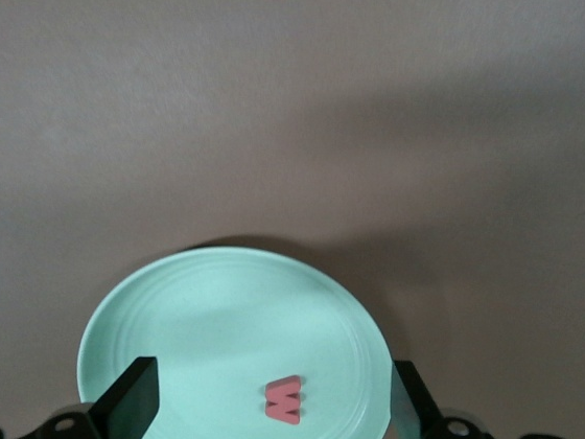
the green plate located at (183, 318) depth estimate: 0.26 metres
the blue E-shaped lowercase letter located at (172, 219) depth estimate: No blue E-shaped lowercase letter in this image
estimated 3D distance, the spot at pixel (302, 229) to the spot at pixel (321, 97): 0.08 metres
